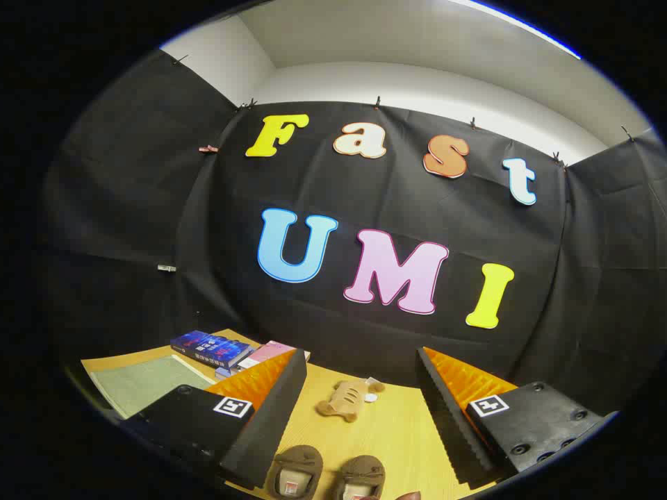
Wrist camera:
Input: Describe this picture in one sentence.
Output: A fisheye view shows a two-fingered gripper over a wooden table with a pair of brown shoes, a small tan object and some books or boxes, in front of black cloth with colourful letters on it.
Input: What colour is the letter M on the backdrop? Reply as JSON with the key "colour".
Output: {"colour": "pink"}
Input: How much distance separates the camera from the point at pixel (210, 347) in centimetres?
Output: ~62.9 cm
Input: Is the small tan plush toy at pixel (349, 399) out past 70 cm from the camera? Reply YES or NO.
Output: NO
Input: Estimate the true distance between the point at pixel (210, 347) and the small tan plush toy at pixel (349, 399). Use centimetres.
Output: ~49.2 cm
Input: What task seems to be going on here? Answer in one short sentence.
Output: The open gripper seems to be getting ready to handle something on the table, though it isn't clear which item.
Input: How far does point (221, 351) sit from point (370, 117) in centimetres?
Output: ~131.7 cm
